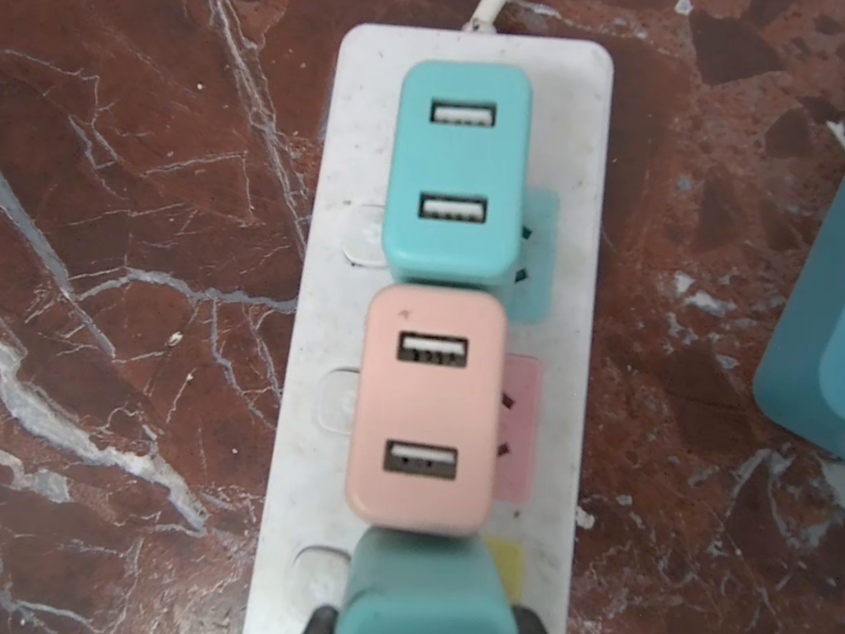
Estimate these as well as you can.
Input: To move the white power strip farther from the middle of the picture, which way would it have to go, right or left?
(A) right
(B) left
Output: A
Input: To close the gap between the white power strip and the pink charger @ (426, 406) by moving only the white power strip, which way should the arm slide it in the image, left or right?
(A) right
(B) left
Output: B
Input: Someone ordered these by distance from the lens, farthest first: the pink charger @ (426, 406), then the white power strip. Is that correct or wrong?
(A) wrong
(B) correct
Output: A
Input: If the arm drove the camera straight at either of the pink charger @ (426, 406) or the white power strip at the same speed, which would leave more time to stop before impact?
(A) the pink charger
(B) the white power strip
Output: B
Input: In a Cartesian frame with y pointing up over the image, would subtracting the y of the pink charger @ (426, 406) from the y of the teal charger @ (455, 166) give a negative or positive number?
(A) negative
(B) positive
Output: B
